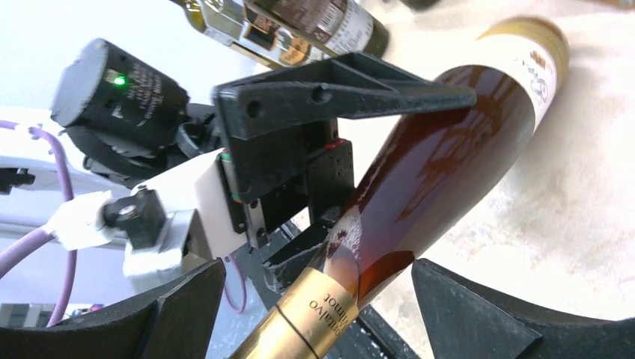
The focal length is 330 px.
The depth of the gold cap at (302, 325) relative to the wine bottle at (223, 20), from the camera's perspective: closer.
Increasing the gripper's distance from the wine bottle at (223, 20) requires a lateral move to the right.
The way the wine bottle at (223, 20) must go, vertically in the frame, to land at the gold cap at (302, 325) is down.
